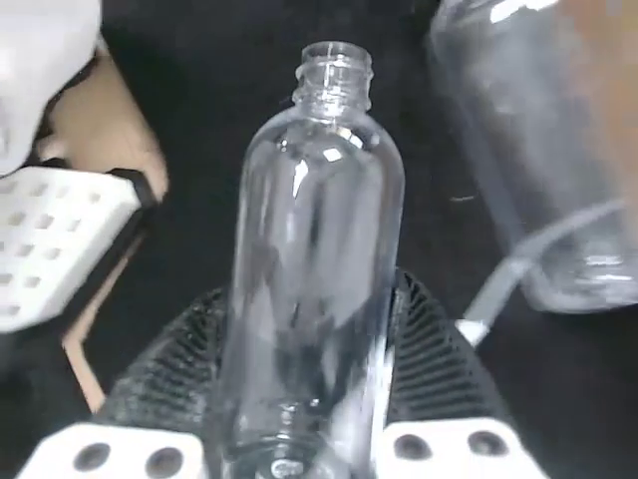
whether the surface at (130, 323) is farther from the viewer than the surface at (170, 392) Answer: yes
how far is the surface at (449, 146) from the surface at (497, 186) in real life Answer: 2.1 cm
What's the distance to the surface at (269, 61) from the camera position? Answer: 15.2 cm
Looking at this photo, what's the depth of the surface at (449, 146)? Answer: 15.0 cm
How far away from the viewer does the surface at (217, 29) sit? Answer: 15.2 cm
what's the real distance the surface at (217, 29) to the surface at (269, 61) Answer: 2.0 cm
How far is the surface at (497, 186) from where the picture was taken? Answer: 14.9 cm
What is the depth value of the surface at (624, 382)? Answer: 14.9 cm
